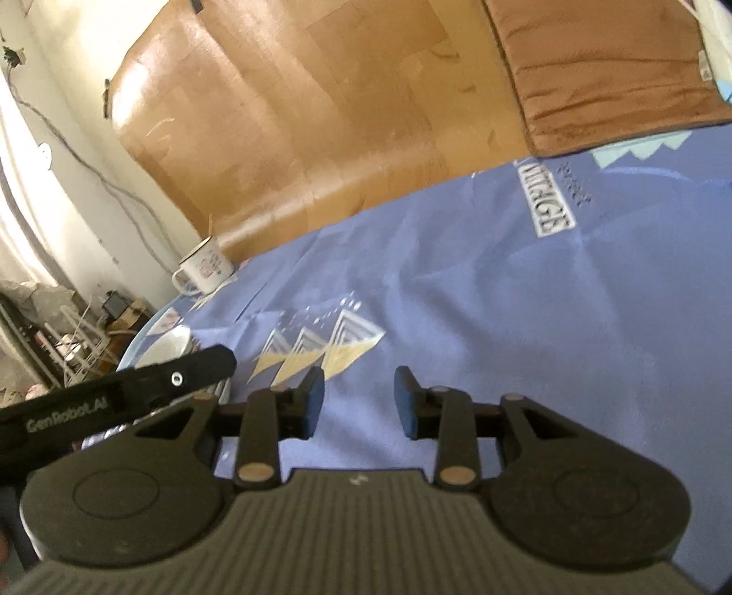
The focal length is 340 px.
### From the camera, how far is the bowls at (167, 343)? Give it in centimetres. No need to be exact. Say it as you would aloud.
Twenty-nine centimetres.

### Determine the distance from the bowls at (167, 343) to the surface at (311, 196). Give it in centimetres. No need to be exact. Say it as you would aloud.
Forty centimetres.

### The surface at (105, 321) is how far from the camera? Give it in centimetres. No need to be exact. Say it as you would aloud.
Seventy-one centimetres.

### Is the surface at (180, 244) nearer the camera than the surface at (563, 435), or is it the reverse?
The surface at (563, 435).

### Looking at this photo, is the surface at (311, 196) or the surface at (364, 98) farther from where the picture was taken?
The surface at (311, 196).

